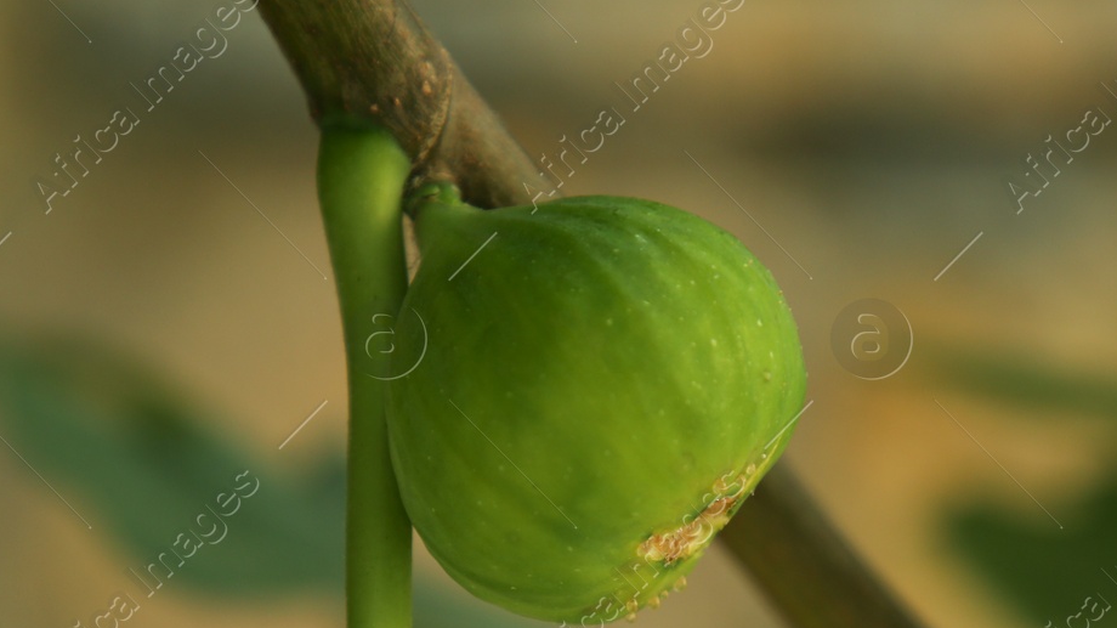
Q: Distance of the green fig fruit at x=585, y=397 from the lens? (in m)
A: About 0.184 m from the camera.
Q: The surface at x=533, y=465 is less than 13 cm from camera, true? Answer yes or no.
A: no
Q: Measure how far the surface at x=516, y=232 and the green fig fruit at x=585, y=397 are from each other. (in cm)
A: Approximately 1.6 cm.
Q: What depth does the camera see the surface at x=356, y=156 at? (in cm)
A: The camera is 18.8 cm from the surface at x=356, y=156.
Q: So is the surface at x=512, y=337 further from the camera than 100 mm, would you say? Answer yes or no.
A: yes
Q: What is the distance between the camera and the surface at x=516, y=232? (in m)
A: The surface at x=516, y=232 sits about 0.189 m away.
